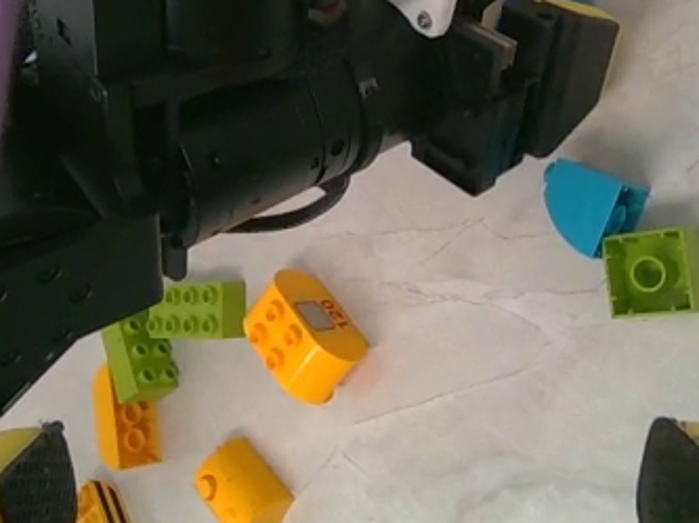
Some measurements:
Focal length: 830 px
Physically, between the orange lego at 305,341 and the green brick at 655,267, the wider object is the orange lego.
direction to move the green brick at 655,267 to reach the orange lego at 305,341, left or right: left
